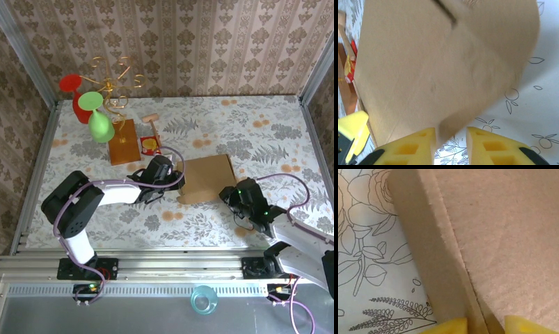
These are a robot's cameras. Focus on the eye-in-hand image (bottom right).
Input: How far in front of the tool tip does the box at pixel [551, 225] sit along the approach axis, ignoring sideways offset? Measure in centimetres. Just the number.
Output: 4.7
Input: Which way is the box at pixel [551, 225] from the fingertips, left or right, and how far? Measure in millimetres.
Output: right: 33
